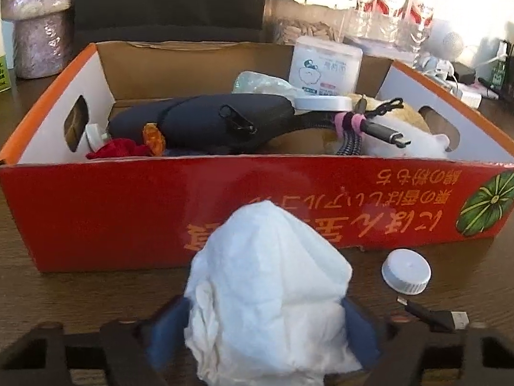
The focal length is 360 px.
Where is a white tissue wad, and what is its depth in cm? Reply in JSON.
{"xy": [267, 286], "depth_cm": 11.7}
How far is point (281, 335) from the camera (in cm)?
11.2
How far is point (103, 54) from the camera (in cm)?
30.2
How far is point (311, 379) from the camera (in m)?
0.116
